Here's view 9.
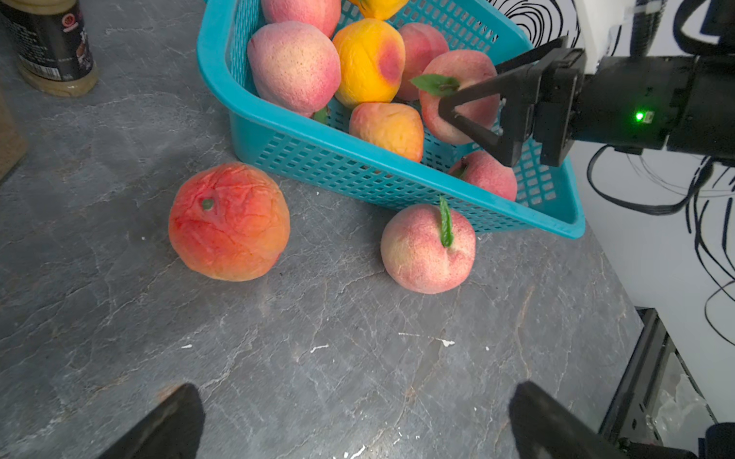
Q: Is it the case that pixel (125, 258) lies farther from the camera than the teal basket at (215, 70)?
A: Yes.
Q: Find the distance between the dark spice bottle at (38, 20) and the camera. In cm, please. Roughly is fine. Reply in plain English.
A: Looks like 16 centimeters.
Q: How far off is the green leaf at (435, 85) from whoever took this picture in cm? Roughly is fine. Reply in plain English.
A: 29 centimeters, roughly.
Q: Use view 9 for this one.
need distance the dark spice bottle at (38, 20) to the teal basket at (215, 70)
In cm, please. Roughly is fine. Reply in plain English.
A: Looks like 10 centimeters.
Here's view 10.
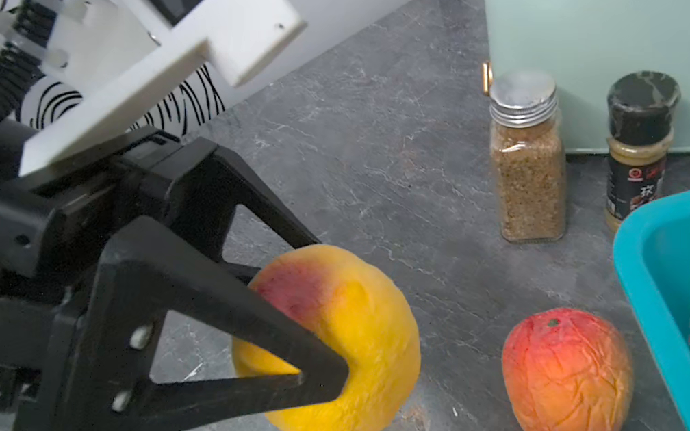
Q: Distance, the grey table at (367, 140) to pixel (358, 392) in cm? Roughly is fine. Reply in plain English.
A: Around 36 centimeters, point to point.
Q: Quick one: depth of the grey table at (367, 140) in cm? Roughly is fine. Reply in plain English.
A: Looks like 51 centimeters.
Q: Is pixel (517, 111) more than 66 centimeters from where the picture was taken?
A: No.
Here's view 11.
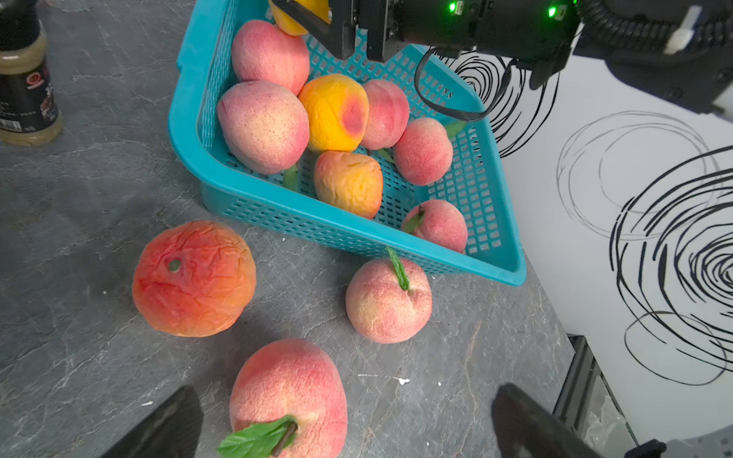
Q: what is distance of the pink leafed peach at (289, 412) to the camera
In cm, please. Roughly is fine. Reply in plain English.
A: Estimated at 18 centimeters.
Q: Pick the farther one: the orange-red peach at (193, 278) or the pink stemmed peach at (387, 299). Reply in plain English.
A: The pink stemmed peach is the farther one.
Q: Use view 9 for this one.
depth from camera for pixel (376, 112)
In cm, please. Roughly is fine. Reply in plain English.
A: I'd estimate 28 centimeters.
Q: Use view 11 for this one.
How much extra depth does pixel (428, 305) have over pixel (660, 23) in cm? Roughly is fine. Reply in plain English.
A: 12 centimeters, approximately.
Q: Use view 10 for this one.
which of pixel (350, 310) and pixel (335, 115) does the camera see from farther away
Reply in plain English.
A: The farther one is pixel (335, 115).
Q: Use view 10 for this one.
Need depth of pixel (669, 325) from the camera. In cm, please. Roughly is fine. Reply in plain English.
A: It's about 16 centimeters away.
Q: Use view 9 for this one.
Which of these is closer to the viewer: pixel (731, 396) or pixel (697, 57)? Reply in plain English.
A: Pixel (697, 57), by the look of it.
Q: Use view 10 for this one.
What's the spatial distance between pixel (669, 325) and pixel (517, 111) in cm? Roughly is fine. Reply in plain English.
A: Estimated: 15 centimeters.
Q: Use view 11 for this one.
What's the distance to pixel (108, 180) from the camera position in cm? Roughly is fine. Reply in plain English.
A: Pixel (108, 180) sits about 21 centimeters away.
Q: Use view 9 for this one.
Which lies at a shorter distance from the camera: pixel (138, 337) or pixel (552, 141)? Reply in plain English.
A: Pixel (138, 337) is the nearer one.
